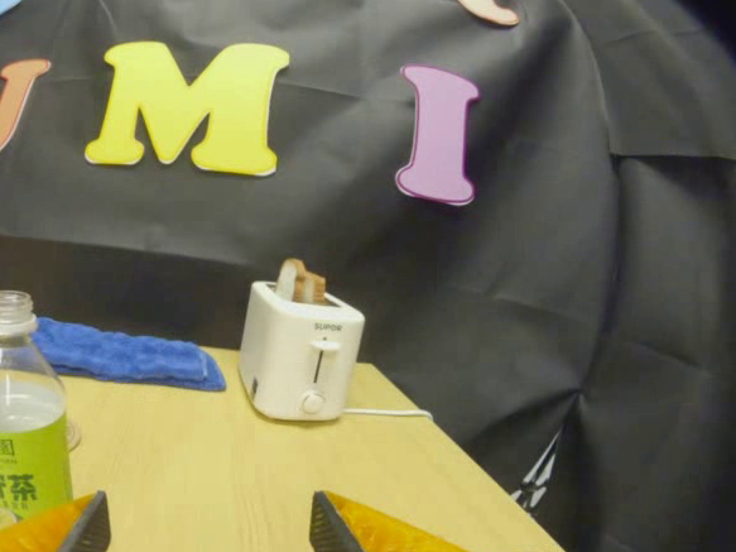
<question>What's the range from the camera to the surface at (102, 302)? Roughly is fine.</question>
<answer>0.61m</answer>
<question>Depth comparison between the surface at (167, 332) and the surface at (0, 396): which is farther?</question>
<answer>the surface at (167, 332)</answer>
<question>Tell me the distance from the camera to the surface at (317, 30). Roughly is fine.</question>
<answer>0.68m</answer>
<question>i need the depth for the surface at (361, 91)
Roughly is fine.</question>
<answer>0.69m</answer>
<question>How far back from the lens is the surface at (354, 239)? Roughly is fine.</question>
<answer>0.70m</answer>
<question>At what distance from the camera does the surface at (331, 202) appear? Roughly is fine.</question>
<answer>0.68m</answer>
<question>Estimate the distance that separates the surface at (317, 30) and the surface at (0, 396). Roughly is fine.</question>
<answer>0.84m</answer>
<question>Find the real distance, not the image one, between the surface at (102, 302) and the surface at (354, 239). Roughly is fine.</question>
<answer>0.47m</answer>
